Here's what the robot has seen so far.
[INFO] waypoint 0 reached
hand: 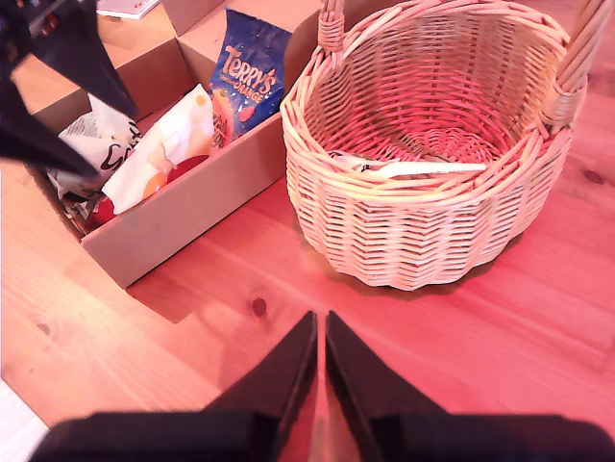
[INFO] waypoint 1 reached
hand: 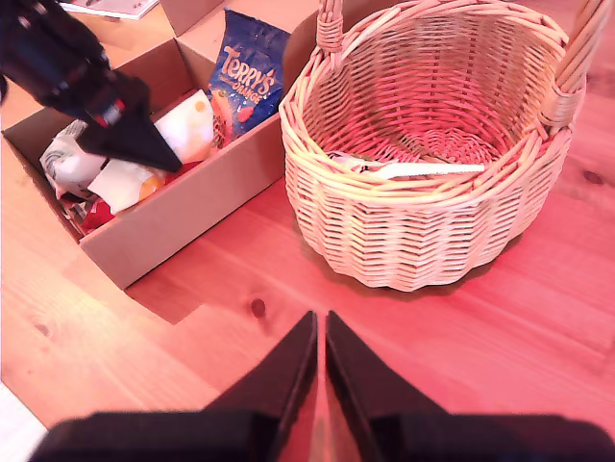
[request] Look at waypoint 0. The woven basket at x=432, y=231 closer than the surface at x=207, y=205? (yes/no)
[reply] Yes.
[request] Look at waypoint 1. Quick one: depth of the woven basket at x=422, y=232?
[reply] 25.2 cm.
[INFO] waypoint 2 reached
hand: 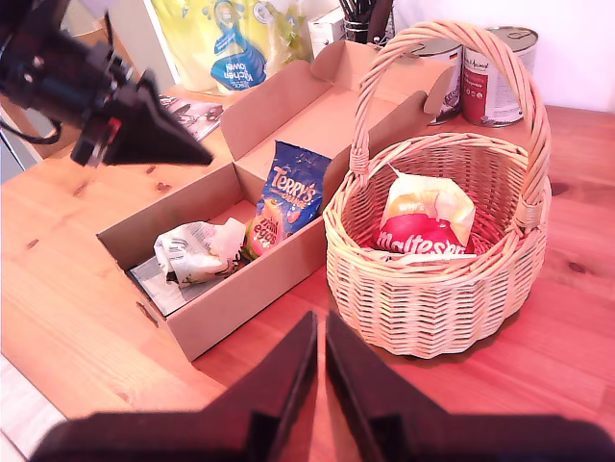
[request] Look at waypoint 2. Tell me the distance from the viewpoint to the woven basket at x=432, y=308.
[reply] 33.5 cm.
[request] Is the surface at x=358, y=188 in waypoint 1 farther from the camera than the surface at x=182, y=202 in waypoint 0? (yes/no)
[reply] No.
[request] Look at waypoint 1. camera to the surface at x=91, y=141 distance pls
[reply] 28.6 cm.
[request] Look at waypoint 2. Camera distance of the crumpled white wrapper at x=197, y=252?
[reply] 49.3 cm.
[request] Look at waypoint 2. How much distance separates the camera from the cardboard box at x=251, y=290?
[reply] 45.1 cm.
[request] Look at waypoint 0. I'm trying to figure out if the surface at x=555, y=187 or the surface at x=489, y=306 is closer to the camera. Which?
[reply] The surface at x=489, y=306.
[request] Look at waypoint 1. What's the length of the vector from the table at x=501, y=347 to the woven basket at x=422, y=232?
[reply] 11.1 cm.
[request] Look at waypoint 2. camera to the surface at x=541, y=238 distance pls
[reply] 35.5 cm.
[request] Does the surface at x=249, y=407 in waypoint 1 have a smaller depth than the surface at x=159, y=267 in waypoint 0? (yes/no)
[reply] Yes.
